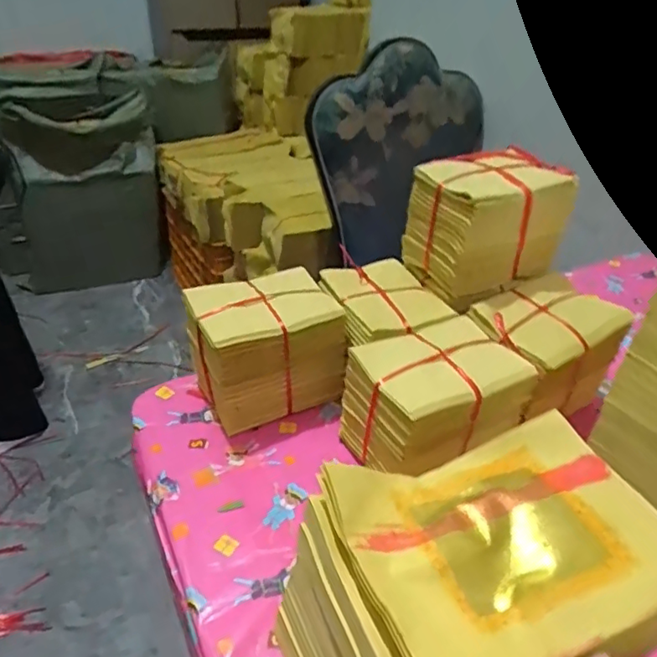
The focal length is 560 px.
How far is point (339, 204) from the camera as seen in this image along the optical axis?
1.356 m

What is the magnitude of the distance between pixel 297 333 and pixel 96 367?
1.509 m

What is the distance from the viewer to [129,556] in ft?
4.360

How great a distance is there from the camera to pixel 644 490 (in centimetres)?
48.2

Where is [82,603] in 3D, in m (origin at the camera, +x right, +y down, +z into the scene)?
(-0.552, 0.618, 1.267)

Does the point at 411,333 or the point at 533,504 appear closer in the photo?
the point at 533,504

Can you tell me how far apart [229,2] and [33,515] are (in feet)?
6.209

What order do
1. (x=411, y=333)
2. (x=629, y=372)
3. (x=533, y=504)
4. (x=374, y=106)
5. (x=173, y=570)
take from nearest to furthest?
(x=533, y=504) < (x=629, y=372) < (x=173, y=570) < (x=411, y=333) < (x=374, y=106)

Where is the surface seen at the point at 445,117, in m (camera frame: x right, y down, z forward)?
(0.260, -0.468, 1.254)

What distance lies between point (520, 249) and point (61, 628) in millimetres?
1242

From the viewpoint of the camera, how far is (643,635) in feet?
1.142

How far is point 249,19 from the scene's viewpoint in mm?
2343

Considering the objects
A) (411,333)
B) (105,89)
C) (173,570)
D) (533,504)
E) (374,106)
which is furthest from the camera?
(105,89)

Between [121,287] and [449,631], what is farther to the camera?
[121,287]

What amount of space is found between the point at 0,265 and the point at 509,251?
2336mm

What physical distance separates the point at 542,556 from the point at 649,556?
7.0cm

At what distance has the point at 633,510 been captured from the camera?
397mm

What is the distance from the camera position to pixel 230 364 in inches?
24.28

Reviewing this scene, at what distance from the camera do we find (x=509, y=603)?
0.349 metres

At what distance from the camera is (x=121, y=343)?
2202mm

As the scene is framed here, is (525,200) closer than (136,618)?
Yes

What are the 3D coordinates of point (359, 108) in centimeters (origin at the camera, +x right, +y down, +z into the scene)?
(6.8, -48.6, 124.8)
